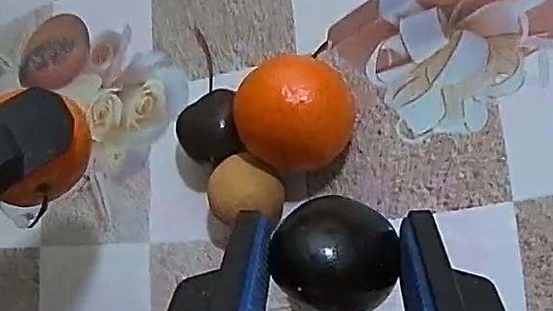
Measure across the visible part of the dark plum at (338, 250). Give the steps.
Physical size: about 2.5 cm
Endpoints: (311, 306), (362, 203)
Size in the image = sqrt((362 - 311)^2 + (306 - 203)^2) = 115 px
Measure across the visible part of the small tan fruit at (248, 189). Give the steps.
Physical size: about 2.5 cm
Endpoints: (206, 196), (283, 184)
Size in the image = sqrt((283 - 206)^2 + (196 - 184)^2) = 78 px
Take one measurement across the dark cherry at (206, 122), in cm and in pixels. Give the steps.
Physical size: about 2.5 cm
Endpoints: (202, 95), (213, 167)
Size in the image = sqrt((213 - 202)^2 + (167 - 95)^2) = 73 px
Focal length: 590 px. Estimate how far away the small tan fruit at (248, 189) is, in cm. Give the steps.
Depth = focal length * physical size / size in the image = 590 * 2.5 / 78 = 18.9 cm
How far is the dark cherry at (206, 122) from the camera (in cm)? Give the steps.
Depth = focal length * physical size / size in the image = 590 * 2.5 / 73 = 20.2 cm
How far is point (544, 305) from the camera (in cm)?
15.2
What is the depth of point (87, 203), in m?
0.230
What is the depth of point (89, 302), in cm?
21.3
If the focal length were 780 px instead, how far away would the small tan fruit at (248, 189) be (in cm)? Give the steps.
Depth = focal length * physical size / size in the image = 780 * 2.5 / 78 = 25.0 cm
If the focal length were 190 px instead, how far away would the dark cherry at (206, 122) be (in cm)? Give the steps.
Depth = focal length * physical size / size in the image = 190 * 2.5 / 73 = 6.5 cm
